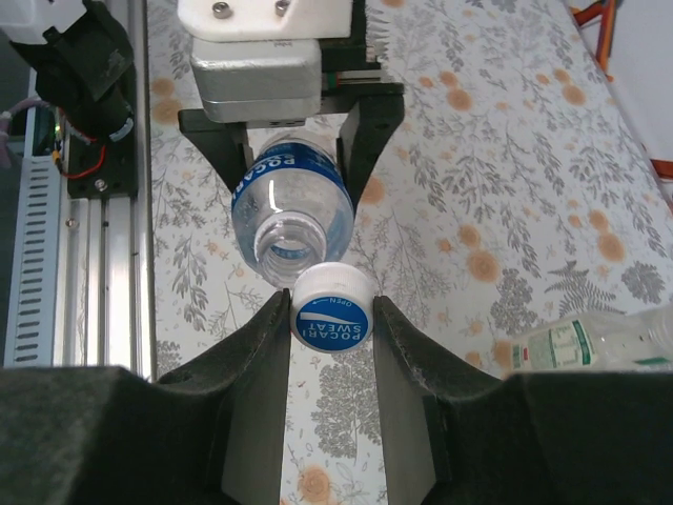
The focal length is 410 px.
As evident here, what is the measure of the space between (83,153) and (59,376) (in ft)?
1.714

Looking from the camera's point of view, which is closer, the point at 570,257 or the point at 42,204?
the point at 42,204

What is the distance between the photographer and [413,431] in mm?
74

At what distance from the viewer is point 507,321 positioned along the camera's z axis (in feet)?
1.595

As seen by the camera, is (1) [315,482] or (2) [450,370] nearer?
(2) [450,370]

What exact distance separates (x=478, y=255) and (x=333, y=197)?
1.185 ft

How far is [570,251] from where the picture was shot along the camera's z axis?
53.9cm

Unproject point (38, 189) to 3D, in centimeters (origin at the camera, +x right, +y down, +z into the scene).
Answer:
(-33.2, -6.7, 45.2)

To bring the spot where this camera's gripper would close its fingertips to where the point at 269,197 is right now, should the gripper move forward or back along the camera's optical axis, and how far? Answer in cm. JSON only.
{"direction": "forward", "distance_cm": 4.5}

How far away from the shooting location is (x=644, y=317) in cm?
31.9

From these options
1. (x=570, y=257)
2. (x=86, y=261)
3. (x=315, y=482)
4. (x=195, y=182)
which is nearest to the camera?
(x=315, y=482)

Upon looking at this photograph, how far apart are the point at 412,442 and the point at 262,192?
14.4cm

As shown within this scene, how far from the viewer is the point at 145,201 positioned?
1.538ft

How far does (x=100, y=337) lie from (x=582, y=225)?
1.964 feet

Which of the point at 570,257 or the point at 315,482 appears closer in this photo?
the point at 315,482

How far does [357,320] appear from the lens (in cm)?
14.1

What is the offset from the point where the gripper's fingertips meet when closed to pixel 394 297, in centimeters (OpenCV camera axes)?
(6.6, 3.4, 32.5)

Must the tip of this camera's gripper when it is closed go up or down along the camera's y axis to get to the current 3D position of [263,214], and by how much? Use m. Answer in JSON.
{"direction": "up", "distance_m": 0.036}

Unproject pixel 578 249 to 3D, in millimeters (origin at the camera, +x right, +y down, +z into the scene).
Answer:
(317, -1, 542)

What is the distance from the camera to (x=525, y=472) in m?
0.039

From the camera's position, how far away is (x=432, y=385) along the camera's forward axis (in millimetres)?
71

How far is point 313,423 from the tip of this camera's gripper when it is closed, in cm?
30.2

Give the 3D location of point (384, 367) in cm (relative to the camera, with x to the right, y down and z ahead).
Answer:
(1.3, 3.3, 11.7)

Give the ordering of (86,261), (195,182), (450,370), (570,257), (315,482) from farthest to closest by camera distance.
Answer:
(570,257), (195,182), (86,261), (315,482), (450,370)

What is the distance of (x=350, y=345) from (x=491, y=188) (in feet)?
1.545

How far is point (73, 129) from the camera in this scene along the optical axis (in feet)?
1.532

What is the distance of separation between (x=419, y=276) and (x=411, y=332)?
392 mm
